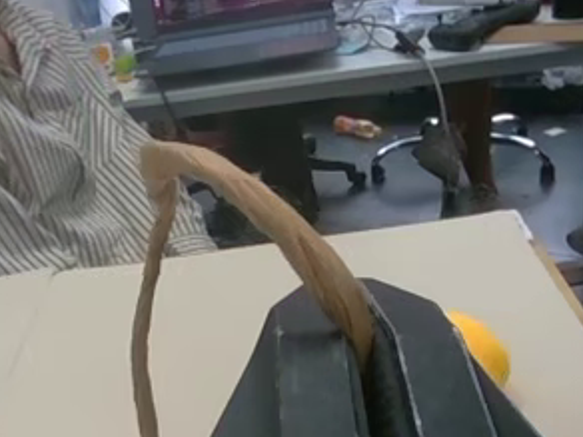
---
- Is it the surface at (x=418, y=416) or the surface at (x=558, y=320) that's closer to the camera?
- the surface at (x=418, y=416)
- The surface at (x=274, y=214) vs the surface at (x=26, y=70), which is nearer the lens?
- the surface at (x=274, y=214)
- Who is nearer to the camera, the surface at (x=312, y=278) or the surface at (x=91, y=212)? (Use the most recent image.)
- the surface at (x=312, y=278)
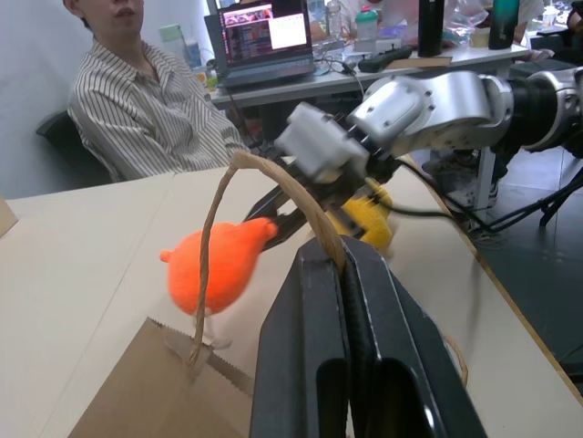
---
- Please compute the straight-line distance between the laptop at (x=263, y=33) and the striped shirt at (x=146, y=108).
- 22.6 inches
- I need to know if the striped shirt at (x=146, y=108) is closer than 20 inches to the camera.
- no
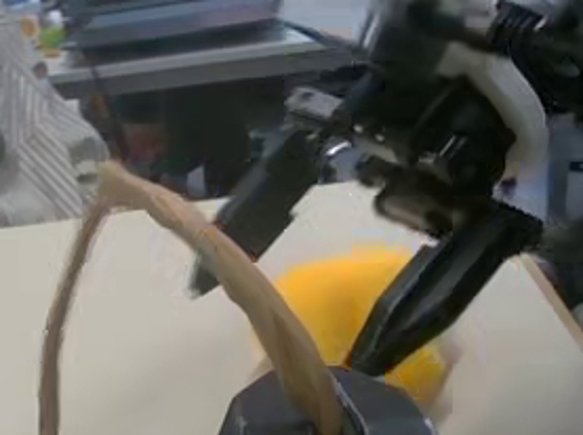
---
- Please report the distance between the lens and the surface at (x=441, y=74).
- 11.2 inches
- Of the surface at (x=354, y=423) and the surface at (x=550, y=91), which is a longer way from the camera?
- the surface at (x=550, y=91)
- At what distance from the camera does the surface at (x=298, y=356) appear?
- 3.1 inches
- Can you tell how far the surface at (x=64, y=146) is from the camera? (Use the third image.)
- 41.0 inches
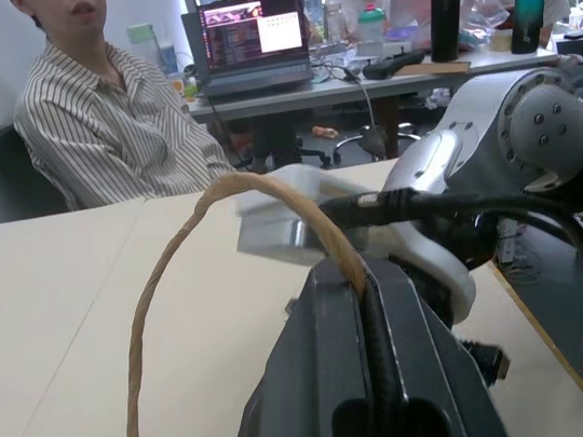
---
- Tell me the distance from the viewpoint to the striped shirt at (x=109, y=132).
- 35.6 inches
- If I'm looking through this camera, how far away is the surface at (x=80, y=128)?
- 34.2 inches
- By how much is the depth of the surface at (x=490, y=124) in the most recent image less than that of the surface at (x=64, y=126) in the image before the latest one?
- 34.4 inches
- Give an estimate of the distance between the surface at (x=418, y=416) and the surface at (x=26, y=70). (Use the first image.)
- 41.6 inches
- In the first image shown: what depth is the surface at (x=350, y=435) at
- 2.6 inches
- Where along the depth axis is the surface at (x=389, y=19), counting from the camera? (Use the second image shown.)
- 52.8 inches
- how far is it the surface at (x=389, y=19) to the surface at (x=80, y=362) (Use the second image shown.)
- 56.8 inches
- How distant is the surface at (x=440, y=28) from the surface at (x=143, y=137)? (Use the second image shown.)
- 35.4 inches
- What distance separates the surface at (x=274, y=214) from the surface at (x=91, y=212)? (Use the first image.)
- 40.4 inches
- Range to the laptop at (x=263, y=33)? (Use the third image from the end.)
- 49.3 inches
